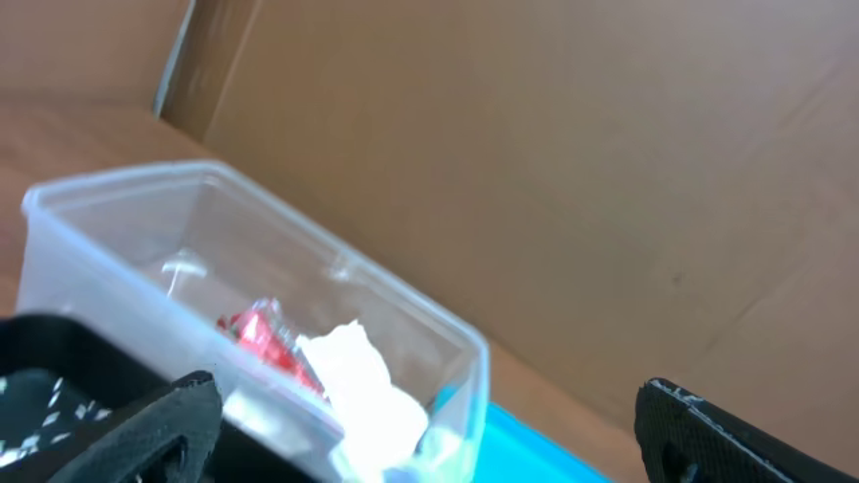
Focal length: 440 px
Question: In this image, is the black tray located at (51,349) less than 20 cm from the tips of the fingers?
Answer: No.

